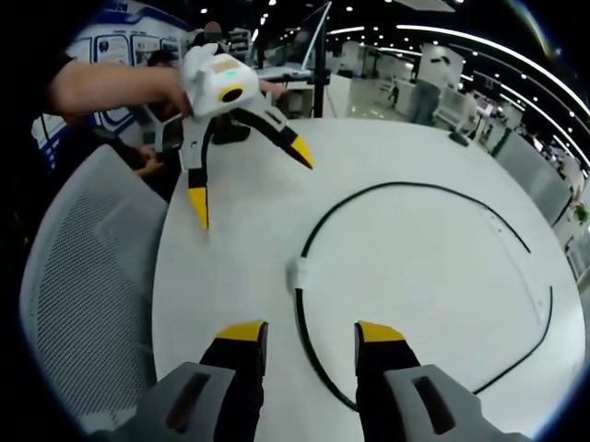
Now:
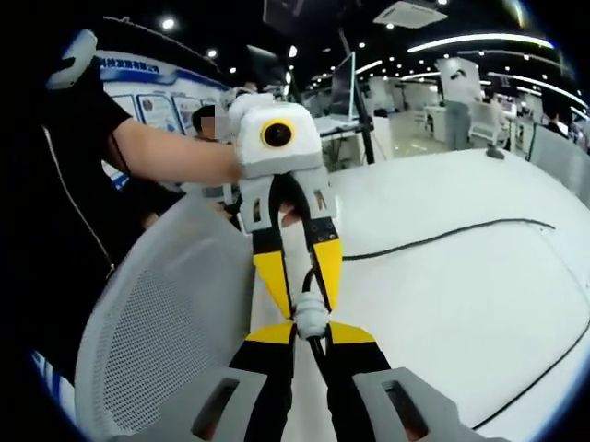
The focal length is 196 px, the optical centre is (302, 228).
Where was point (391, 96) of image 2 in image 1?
[362, 61]
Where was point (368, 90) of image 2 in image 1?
[339, 51]
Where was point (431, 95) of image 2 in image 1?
[405, 70]
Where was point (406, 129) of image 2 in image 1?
[368, 94]
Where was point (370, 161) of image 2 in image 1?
[317, 113]
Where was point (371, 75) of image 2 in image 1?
[348, 38]
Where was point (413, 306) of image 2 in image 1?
[332, 296]
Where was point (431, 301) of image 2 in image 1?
[356, 293]
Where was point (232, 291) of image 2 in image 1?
[137, 258]
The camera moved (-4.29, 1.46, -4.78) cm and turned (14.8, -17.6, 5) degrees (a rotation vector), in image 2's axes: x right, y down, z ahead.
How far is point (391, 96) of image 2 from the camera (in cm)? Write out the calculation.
Match in image 1: (362, 61)
Lens distortion: too large to triangulate
Depth: about 420.6 cm
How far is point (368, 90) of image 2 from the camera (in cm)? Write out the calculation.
Match in image 1: (339, 51)
Lens distortion: too large to triangulate
Depth: about 427.0 cm
